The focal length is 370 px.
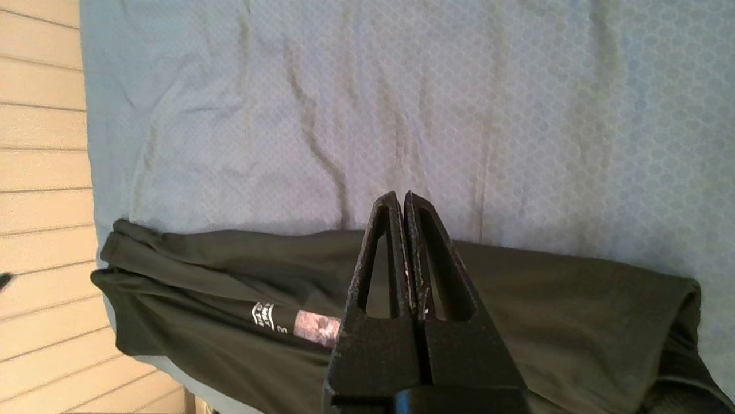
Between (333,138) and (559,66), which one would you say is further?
(333,138)

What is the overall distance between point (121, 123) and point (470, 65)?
0.520 metres

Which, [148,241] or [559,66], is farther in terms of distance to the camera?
[148,241]

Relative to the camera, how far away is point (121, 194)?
55.3 cm

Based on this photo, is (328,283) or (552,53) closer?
(552,53)

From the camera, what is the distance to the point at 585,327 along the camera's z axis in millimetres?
232

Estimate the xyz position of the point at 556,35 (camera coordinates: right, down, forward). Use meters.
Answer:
(0.124, -0.114, 0.242)

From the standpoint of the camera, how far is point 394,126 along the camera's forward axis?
0.306 meters

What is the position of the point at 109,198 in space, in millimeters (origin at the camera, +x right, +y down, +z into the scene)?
(-408, -15, 577)

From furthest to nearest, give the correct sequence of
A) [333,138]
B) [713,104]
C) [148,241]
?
[148,241], [333,138], [713,104]

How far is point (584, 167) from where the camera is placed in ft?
0.763

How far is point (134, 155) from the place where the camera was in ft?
1.724

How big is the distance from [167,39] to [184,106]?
9.5 centimetres

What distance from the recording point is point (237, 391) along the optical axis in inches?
16.71

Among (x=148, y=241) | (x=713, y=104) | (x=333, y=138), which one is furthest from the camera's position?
(x=148, y=241)

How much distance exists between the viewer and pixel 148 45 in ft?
1.622

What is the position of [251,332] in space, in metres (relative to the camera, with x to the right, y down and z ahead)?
(-0.126, 0.133, 0.395)

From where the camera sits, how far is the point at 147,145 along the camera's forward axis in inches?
19.70

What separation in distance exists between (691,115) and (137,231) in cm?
58.1

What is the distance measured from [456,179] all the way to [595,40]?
0.406 ft

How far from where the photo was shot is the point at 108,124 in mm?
571

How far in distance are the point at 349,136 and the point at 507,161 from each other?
0.138 metres

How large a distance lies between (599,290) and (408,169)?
0.157 m
